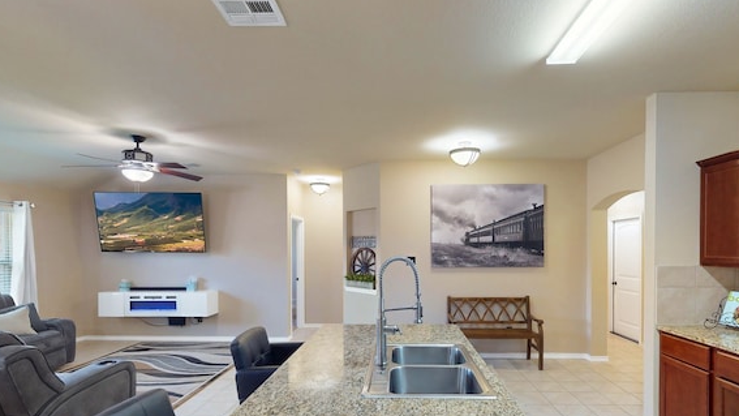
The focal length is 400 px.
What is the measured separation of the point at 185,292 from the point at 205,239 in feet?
2.69

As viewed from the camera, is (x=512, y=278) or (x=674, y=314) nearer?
(x=674, y=314)

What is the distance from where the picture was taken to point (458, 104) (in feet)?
10.1

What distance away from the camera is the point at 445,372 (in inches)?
74.8

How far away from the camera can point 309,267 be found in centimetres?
727

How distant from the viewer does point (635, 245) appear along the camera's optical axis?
20.1 feet

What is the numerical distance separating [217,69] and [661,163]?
10.4 feet

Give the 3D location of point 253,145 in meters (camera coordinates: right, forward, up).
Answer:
(-1.27, 4.46, 0.68)

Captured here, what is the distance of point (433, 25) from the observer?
1.96m

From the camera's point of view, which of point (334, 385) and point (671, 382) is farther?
point (671, 382)

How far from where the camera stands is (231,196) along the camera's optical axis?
6.29 meters

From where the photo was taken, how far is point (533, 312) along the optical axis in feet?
16.5

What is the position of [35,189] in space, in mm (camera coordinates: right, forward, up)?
(-4706, 5841, 255)

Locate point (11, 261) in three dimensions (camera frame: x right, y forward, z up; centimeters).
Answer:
(-475, 550, -71)

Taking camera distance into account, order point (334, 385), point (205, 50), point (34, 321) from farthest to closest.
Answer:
point (34, 321) → point (205, 50) → point (334, 385)

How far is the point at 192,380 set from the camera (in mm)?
4409

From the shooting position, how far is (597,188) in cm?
479

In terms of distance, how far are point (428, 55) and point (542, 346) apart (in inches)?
151

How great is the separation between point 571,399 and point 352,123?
3.30 m

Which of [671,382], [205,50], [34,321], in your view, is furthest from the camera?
[34,321]

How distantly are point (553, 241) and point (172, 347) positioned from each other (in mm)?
5377

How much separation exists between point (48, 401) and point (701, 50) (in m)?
4.39

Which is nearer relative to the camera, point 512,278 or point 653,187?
point 653,187
